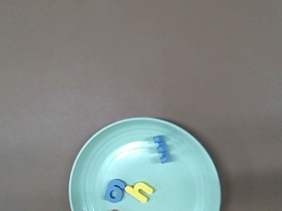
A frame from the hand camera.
From the lens, the spot at pixel (62, 83) is about 44.9 cm away.
The spot at pixel (187, 120) sits 41.8 cm from the camera.
The photo places the spot at pixel (213, 88) at a depth of 41.5 cm.
The depth at the spot at pixel (86, 160) is 42.0 cm.
In the real scene, the spot at pixel (40, 177) and the spot at pixel (3, 202) are separated by 7.3 cm, point to point.
A straight line from the spot at pixel (62, 83) to the spot at pixel (86, 160) would be 11.6 cm long.
Looking through the camera, the spot at pixel (142, 23) is about 43.5 cm away.
